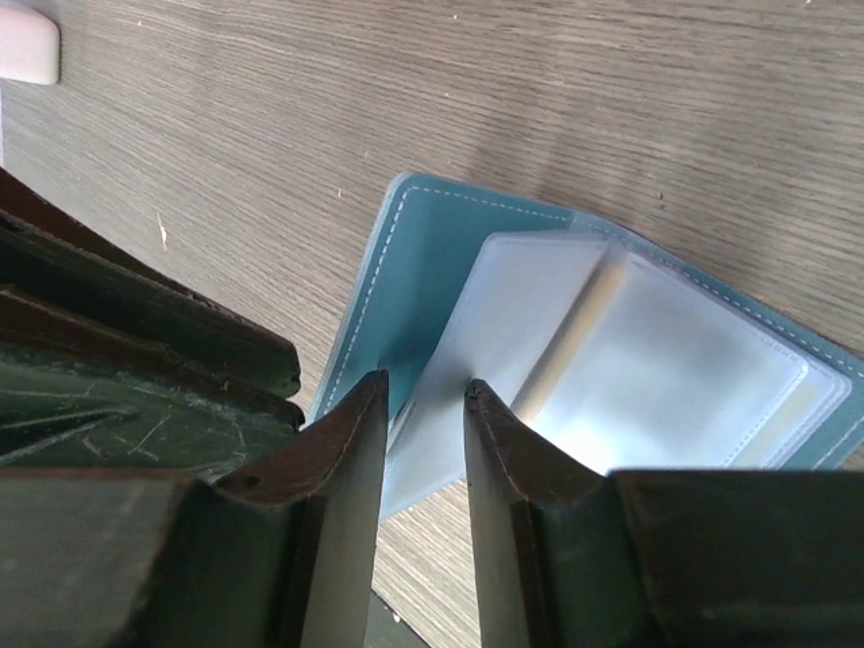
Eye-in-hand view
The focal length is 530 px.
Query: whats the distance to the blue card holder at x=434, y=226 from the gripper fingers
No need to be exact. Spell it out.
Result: two inches
